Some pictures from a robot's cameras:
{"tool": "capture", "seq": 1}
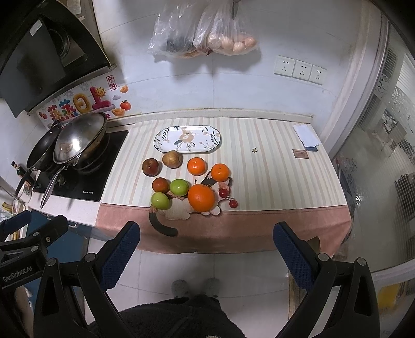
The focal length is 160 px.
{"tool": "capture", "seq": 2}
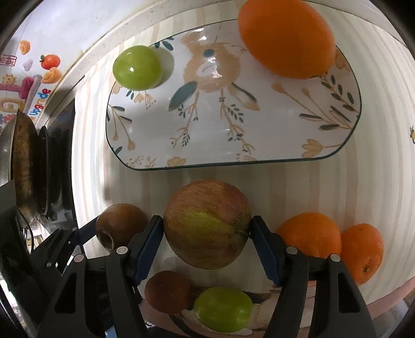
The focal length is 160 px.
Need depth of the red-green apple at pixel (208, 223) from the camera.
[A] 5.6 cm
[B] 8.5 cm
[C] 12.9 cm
[B] 8.5 cm
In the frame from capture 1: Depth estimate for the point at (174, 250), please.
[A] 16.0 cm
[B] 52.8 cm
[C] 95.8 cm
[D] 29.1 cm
[B] 52.8 cm
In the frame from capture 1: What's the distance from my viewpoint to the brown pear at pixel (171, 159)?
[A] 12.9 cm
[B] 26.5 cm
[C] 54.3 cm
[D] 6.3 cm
[C] 54.3 cm
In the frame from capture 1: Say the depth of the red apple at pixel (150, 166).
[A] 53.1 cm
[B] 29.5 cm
[A] 53.1 cm
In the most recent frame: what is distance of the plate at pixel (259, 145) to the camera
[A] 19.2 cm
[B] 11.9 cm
[B] 11.9 cm
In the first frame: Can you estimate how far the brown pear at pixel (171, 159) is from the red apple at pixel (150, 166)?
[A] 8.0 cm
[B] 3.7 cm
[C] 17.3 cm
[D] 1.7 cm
[A] 8.0 cm
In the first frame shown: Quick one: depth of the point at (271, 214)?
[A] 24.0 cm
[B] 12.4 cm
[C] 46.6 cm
[C] 46.6 cm
